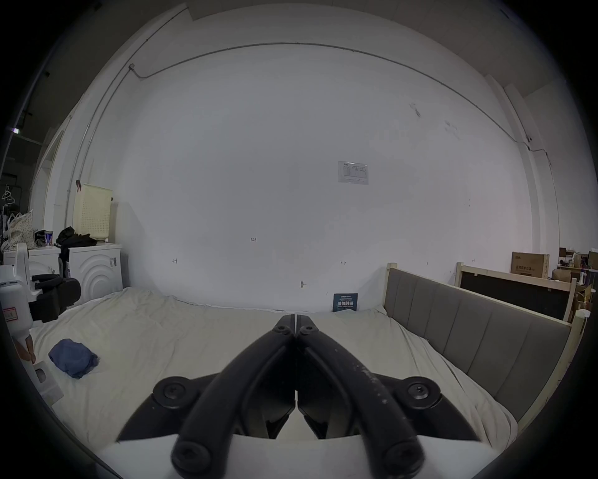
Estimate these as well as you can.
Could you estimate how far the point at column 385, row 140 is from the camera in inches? ~46.7 inches
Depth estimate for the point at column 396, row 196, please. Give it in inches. ~47.0 inches
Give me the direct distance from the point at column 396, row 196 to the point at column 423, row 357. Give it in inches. ~43.1 inches
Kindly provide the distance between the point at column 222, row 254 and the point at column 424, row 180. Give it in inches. ~67.0 inches
